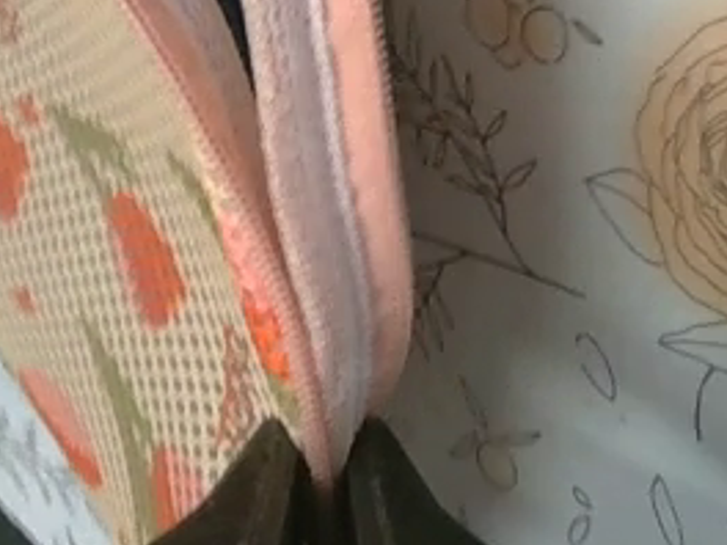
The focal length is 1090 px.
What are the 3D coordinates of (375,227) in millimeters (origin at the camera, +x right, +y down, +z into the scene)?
(1, -5, 114)

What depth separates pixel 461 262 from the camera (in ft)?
0.591

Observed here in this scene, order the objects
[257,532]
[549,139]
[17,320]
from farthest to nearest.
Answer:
1. [17,320]
2. [549,139]
3. [257,532]

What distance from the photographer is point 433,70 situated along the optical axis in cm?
17.1

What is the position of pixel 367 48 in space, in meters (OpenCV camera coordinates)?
(0.000, -0.023, 0.110)

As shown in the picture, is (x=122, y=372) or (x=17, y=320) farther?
(x=17, y=320)

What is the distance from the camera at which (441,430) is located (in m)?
0.198

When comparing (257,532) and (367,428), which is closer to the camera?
(257,532)

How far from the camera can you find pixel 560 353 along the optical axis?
0.555ft

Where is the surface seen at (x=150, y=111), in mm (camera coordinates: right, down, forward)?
(-28, -21, 140)

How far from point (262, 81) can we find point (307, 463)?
0.044 metres

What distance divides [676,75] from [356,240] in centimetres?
5.2

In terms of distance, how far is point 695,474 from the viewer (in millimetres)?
156

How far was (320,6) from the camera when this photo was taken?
10.7 centimetres

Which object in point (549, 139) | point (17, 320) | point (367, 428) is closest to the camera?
point (367, 428)

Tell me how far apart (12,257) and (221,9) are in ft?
0.317

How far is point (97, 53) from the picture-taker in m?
0.147

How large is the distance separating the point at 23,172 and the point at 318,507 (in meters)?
0.088

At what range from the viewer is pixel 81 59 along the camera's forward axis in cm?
15.1

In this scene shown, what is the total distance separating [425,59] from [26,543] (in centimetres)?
32.8

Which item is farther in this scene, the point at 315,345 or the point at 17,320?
the point at 17,320

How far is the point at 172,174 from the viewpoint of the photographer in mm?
140
